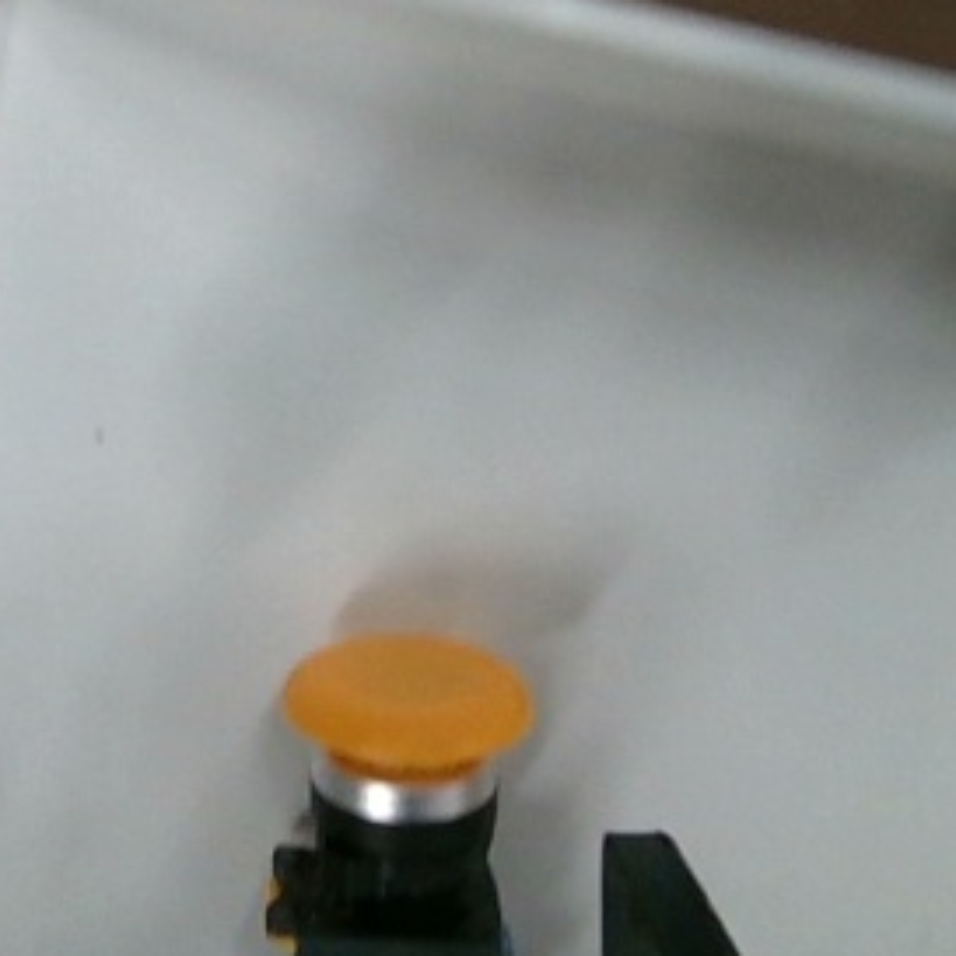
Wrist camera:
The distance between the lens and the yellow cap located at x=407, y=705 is 22.3 centimetres.
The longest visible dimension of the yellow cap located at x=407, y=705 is 4.2 centimetres.
